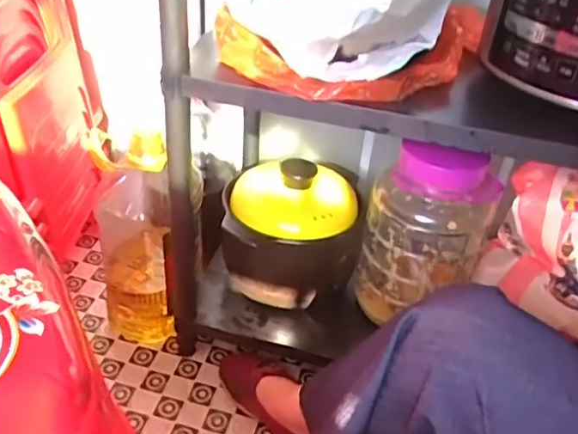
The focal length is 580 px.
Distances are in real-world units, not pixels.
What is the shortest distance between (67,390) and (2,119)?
0.59 meters

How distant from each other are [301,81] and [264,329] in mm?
423

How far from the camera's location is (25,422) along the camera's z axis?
24.9cm

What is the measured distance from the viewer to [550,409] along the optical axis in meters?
0.38

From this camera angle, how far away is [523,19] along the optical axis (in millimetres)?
585

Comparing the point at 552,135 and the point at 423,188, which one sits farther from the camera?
the point at 423,188

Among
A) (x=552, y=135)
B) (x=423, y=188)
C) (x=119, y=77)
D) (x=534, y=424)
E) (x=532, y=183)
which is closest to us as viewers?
(x=534, y=424)

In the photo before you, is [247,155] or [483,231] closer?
[483,231]

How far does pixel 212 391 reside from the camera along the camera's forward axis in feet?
2.86

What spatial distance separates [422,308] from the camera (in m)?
0.45

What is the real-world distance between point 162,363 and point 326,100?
0.52m

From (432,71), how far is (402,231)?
0.22 meters

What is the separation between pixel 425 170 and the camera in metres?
0.73

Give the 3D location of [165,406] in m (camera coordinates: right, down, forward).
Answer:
(-0.181, 0.276, 0.845)

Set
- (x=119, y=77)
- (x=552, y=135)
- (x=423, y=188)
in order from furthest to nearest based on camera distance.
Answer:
(x=119, y=77), (x=423, y=188), (x=552, y=135)

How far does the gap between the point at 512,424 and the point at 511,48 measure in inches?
15.12

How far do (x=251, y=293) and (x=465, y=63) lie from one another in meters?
0.44

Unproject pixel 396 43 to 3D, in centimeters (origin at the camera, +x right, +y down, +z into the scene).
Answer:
(11.5, -18.6, 62.7)

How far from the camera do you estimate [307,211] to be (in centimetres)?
81.5

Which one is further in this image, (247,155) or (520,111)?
(247,155)

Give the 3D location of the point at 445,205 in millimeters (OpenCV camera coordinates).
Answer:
(206, -15, 763)

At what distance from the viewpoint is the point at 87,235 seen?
44.59 inches

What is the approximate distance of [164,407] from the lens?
84.2 centimetres
